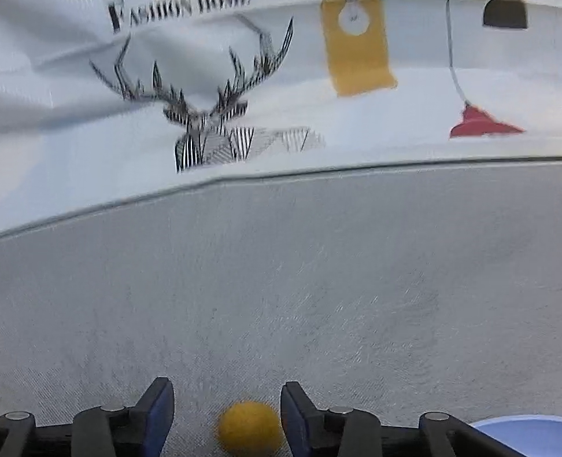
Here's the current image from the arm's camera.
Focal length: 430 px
camera to the spot at pixel (532, 305) distance pls
Roughly is fine.
Answer:
About 0.22 metres
By how much does the camera's distance to the spot at pixel (7, 221) exceed its distance to the spot at pixel (34, 403)? Roughly is fine.
Answer:
About 0.13 metres
What's the distance to the spot at pixel (55, 130) from the camera position? Roughly is fine.
Answer:
About 0.39 metres
Is the spot at pixel (242, 276) in excess of 0.12 metres from the lens?
Answer:
Yes
Camera distance of the spot at pixel (103, 54)? Roughly is fine.
Answer:
About 0.36 metres
does the camera sit more than 0.5 metres from the spot at pixel (349, 330)
Answer:
No
